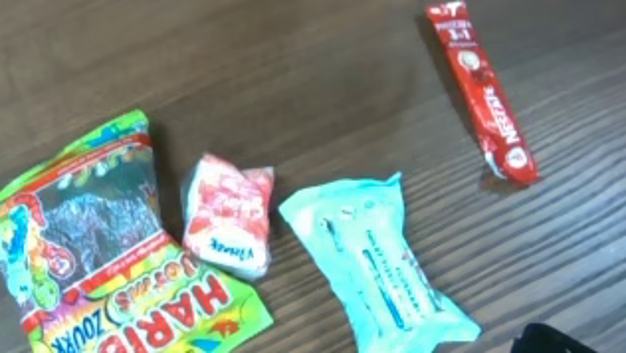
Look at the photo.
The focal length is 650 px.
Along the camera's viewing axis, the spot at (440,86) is 0.501 metres out.
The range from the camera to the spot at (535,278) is 0.456 metres.
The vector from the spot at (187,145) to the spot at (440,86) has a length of 0.194 metres.
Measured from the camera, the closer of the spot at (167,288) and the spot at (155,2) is the spot at (167,288).
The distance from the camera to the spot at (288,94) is 0.481 metres.
